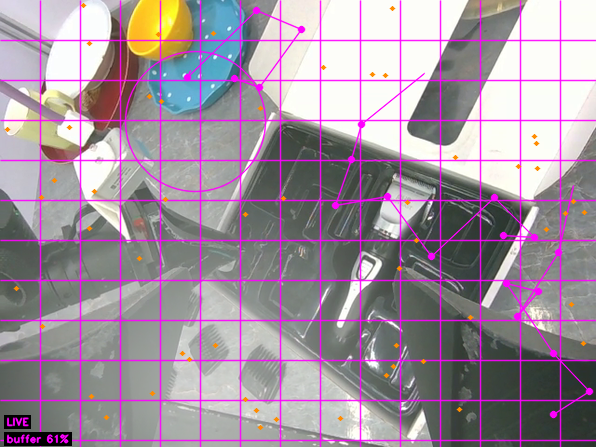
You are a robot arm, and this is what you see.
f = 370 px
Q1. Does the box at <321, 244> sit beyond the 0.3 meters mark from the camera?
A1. Yes.

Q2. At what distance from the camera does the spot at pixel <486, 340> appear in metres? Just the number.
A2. 0.078

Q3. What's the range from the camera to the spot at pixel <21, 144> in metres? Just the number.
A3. 0.800

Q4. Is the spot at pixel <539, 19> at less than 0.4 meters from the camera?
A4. Yes.

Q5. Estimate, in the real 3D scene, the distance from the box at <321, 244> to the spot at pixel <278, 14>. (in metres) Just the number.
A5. 0.229

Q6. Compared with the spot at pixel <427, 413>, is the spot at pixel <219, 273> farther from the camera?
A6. Yes.

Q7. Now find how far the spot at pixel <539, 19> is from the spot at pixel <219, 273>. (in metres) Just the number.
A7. 0.376

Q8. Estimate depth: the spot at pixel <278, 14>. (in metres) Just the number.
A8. 0.354

